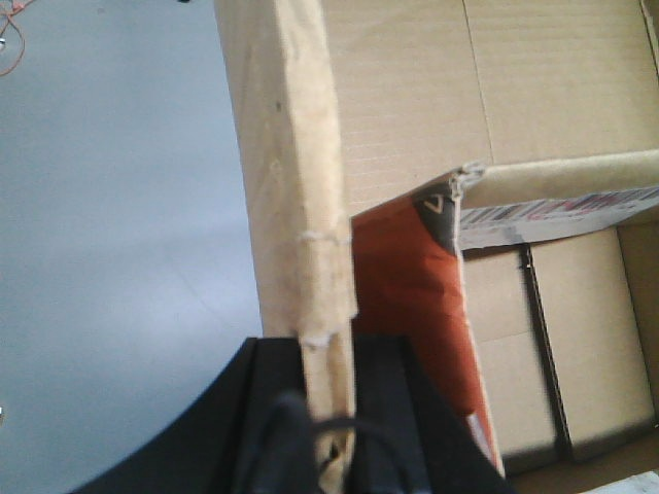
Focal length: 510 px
1. The spot at <369, 165> and the flat red-orange package at pixel <407, 298>: which one is nearer to the camera?
the flat red-orange package at pixel <407, 298>
2. I want to know how far the open brown cardboard box at pixel <412, 93> is from the camera.
approximately 0.305 meters
3. What's the depth to the spot at <429, 330>?
approximately 0.155 meters
4. Work out how far the spot at <627, 397> is from the camera's viewpoint.
approximately 0.300 meters
5. distance from camera to the spot at <378, 177>?
approximately 0.290 meters
